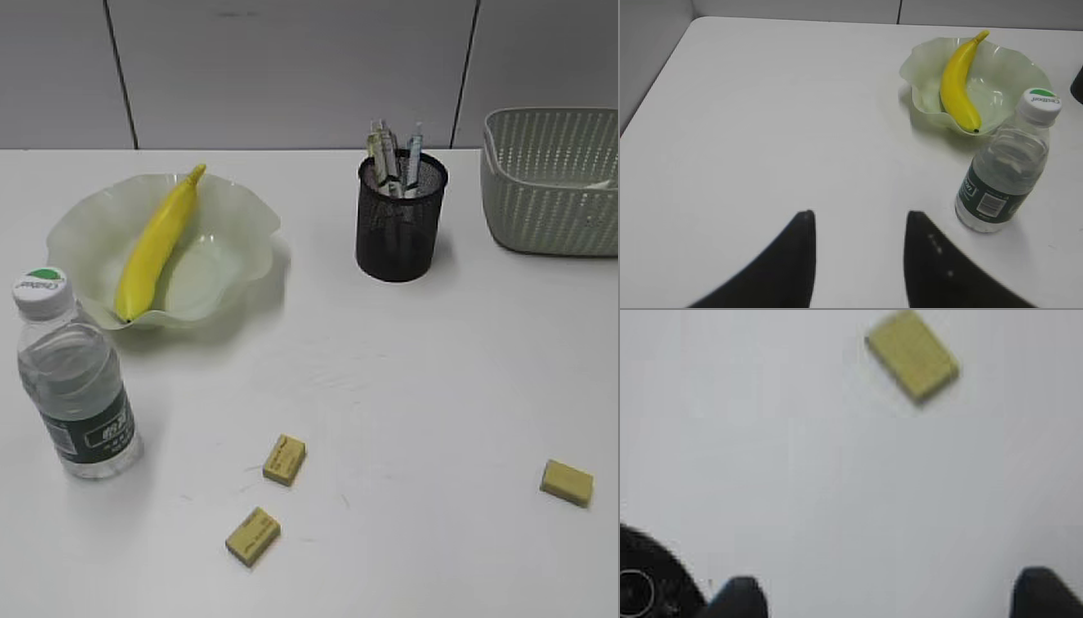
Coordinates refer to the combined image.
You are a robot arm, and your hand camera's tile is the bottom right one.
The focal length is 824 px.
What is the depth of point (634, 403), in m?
0.311
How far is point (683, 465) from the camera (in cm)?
30.9
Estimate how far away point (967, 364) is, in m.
0.311
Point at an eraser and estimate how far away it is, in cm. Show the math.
Pixel: (913, 357)
Edges: (882, 319), (942, 390)
Size in pixels = sqrt((942 - 882)^2 + (390 - 319)^2) = 93 px
Physical size: about 3.4 cm
Distance from the camera = focal length * physical size / size in pixels = 824 * 3.4 / 93 = 30.1 cm
